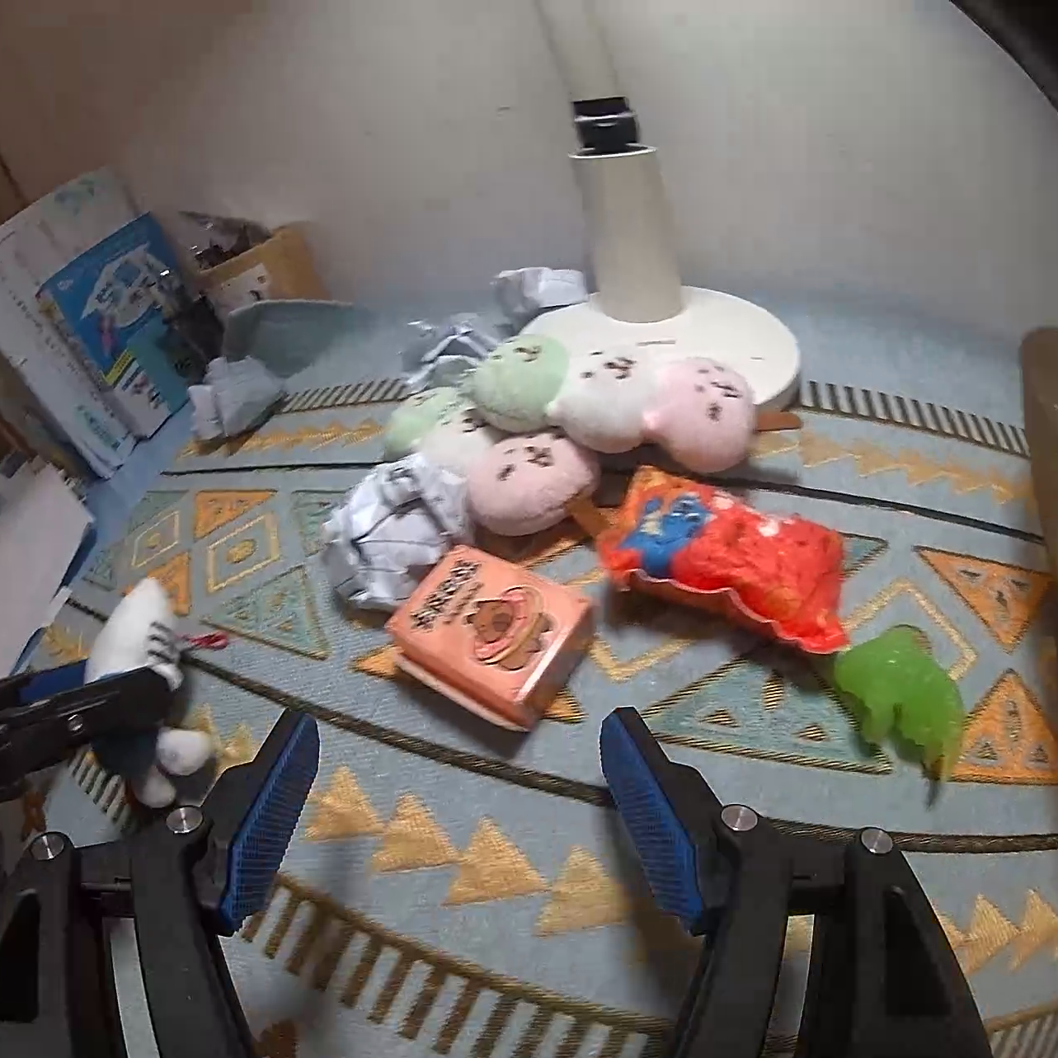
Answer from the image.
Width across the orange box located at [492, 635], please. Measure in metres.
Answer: About 0.06 m.
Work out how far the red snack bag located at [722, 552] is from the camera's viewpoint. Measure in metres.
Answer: It's roughly 0.14 m from the lens.
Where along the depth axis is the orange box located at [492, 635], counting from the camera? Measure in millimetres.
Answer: Close to 153 mm.
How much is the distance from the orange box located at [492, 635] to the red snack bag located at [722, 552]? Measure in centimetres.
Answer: I'd say 7 cm.
